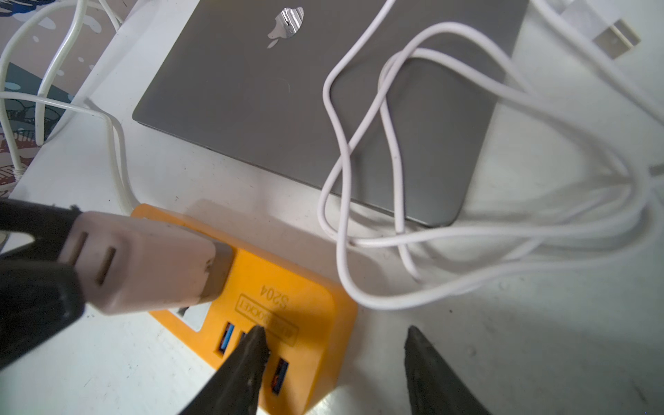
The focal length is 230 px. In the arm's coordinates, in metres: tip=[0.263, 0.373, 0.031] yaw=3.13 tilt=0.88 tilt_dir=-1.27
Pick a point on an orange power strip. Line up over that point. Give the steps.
Orange power strip: pixel (275, 296)
Going straight down, the gripper lands at: (333, 338)
Error right in the image ≈ -0.022 m
Error up in the image ≈ 0.015 m
Image right, in the arm's axes = (cos(yaw), sin(yaw)) = (cos(3.13), sin(3.13)) = (-1.000, 0.012)
Image up, in the arm's axes = (-sin(yaw), cos(yaw)) = (-0.012, -1.000)
Move = error right × image right + error up × image up = -0.022 × (-1.000, 0.012) + 0.015 × (-0.012, -1.000) = (0.022, -0.015) m
Target = tip + move = (0.263, 0.373) + (0.022, -0.015) = (0.285, 0.358) m
Length of the move = √(0.022² + (-0.015)²) = 0.027 m
Lined up before the move (within 0.02 m)? 0.027 ≥ 0.02, so no
